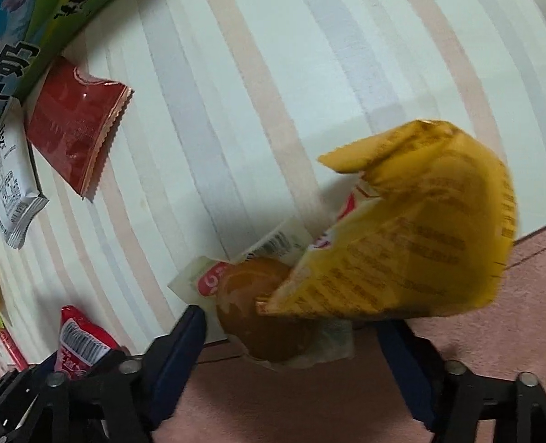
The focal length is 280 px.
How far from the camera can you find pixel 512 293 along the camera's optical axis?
0.117 meters

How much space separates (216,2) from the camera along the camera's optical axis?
0.376 ft

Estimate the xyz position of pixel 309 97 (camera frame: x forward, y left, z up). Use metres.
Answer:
(0.117, -0.016, 0.056)

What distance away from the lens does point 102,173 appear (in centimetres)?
14.6

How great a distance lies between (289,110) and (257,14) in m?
0.057

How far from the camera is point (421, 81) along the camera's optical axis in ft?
0.348

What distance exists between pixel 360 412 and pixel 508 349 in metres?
0.111

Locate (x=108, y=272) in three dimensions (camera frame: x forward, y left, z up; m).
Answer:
(0.159, 0.107, -0.031)

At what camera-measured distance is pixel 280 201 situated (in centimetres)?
12.9

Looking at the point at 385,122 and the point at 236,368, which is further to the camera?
the point at 236,368

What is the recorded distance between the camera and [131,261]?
0.501ft

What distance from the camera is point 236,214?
5.28 inches

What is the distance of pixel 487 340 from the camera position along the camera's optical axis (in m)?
0.125

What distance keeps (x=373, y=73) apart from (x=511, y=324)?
0.547 ft

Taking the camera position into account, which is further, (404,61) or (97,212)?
(97,212)

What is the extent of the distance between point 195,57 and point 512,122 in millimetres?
167

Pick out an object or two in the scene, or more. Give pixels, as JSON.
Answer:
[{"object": "yellow bag", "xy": [407, 245]}]
